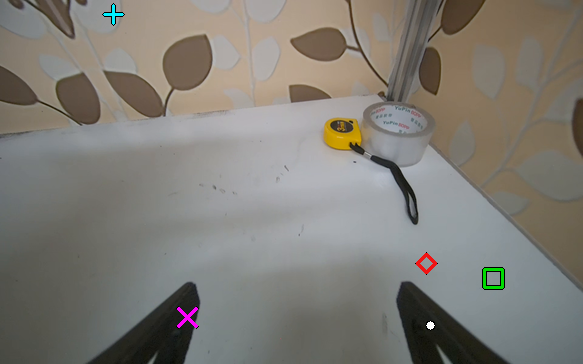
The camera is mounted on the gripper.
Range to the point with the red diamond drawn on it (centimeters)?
18.4 centimetres
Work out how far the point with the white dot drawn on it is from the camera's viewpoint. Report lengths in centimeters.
7.1 centimetres
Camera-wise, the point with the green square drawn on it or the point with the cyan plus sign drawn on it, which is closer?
the point with the green square drawn on it
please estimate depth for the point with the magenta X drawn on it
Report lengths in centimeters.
8.4 centimetres
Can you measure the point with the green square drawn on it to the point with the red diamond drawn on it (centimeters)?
5.2 centimetres
